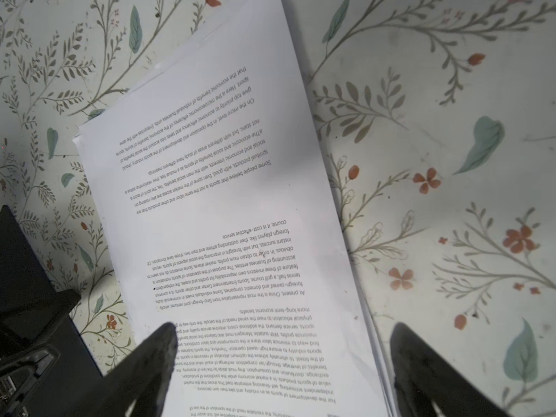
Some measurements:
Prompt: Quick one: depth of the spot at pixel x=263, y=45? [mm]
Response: 148

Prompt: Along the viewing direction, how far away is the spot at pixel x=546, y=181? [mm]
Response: 106

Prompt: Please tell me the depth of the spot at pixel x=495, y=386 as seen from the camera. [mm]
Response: 125

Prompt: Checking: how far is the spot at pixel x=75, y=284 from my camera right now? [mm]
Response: 264

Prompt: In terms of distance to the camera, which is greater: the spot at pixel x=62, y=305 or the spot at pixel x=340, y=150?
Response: spot at pixel x=62, y=305

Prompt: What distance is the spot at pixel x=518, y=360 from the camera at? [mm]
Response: 120

